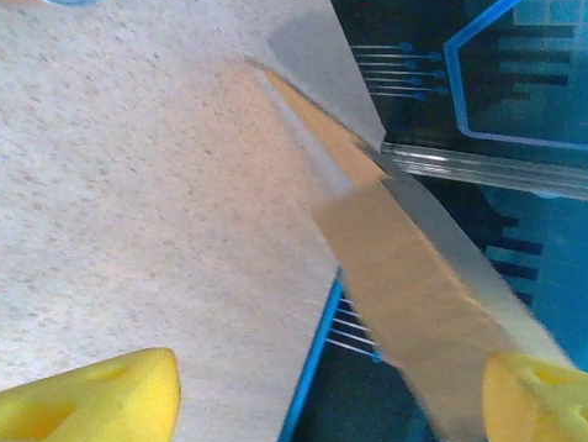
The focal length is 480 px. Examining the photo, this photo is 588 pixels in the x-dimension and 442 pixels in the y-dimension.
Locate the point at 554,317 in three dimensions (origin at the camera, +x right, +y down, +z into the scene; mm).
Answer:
(395, 147, 710)

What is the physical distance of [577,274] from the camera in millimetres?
718

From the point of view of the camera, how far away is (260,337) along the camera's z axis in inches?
25.00

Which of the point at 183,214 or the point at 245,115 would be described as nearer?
the point at 183,214

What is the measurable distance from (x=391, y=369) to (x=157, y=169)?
531 millimetres

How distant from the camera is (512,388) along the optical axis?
0.258 ft

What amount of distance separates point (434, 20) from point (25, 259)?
1.702 ft

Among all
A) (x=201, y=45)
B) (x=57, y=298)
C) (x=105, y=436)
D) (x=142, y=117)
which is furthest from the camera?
(x=201, y=45)

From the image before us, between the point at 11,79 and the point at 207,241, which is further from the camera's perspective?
the point at 207,241

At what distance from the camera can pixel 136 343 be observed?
0.447m

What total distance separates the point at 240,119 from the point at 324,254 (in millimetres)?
310

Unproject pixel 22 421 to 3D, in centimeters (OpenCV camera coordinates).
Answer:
(-4.0, 3.0, 7.4)

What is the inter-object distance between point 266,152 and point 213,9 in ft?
0.567

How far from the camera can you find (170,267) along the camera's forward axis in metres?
0.464

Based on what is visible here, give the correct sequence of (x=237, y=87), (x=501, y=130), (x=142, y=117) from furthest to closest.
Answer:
1. (x=501, y=130)
2. (x=237, y=87)
3. (x=142, y=117)

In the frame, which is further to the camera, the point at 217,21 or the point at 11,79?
the point at 217,21

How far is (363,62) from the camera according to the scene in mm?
713

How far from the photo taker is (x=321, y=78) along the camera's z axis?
63.6 centimetres

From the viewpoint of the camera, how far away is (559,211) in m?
0.764

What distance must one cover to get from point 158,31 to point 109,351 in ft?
0.889

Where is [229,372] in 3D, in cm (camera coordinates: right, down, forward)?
(-7.6, 18.0, 58.8)

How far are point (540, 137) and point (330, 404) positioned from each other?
1.775 ft

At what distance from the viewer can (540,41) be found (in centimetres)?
55.1
